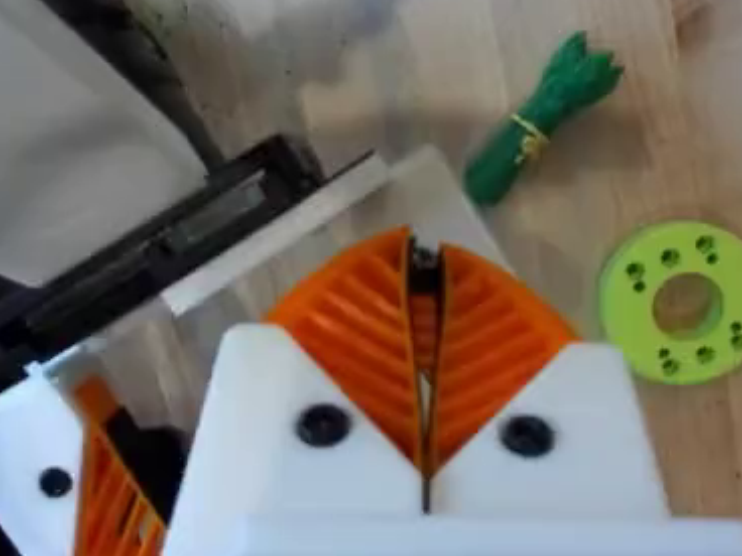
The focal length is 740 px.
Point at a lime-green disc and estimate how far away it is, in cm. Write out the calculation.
Pixel: (672, 250)
Edges: (684, 222), (684, 383)
Apparent span = 383 - 222 = 161 px
True span ≈ 8.8 cm
Distance from the camera = focal length * true span / apparent span = 740 * 8.8 / 161 = 40.4 cm
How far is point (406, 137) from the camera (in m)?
0.40
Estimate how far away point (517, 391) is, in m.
0.16
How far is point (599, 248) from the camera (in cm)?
40.8
